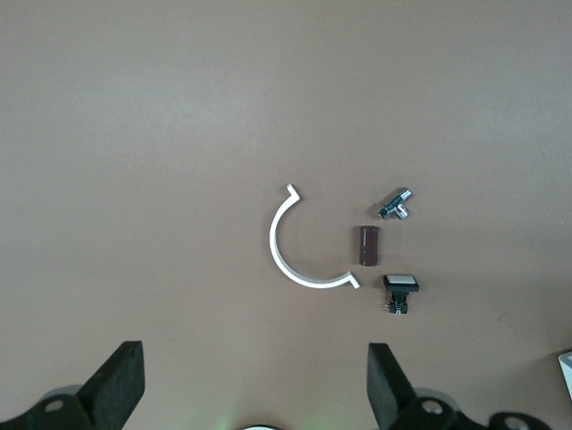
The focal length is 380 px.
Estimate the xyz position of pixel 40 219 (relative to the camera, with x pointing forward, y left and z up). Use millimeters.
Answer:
(661, 434, -9)

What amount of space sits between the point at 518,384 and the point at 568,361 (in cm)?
8.6

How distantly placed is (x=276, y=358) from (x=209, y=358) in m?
0.121

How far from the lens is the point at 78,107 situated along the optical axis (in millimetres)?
628

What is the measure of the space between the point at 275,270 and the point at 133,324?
11.03 inches

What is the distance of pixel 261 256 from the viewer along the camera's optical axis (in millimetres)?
642

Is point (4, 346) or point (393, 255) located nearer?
point (393, 255)

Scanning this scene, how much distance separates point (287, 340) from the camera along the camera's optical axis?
0.661 m

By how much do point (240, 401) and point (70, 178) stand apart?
1.630ft

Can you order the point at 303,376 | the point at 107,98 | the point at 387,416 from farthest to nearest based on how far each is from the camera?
1. the point at 303,376
2. the point at 107,98
3. the point at 387,416

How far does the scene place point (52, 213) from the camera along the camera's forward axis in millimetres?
658

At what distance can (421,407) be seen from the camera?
0.348 feet

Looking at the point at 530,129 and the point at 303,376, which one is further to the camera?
the point at 303,376

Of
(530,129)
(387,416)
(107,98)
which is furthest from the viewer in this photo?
(107,98)

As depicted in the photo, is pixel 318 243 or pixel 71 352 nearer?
pixel 318 243

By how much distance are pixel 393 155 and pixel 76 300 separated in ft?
1.996

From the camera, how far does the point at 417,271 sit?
0.627 metres

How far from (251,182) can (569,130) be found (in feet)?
1.620

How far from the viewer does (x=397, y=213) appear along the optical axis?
0.600 metres

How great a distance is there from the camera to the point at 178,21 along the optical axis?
0.598 meters

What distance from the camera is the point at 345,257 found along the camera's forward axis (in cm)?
63.2

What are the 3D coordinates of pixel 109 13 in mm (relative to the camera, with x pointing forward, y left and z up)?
(603, 282, 322)

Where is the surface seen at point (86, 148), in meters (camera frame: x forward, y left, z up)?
(0.637, 0.337, 0.113)
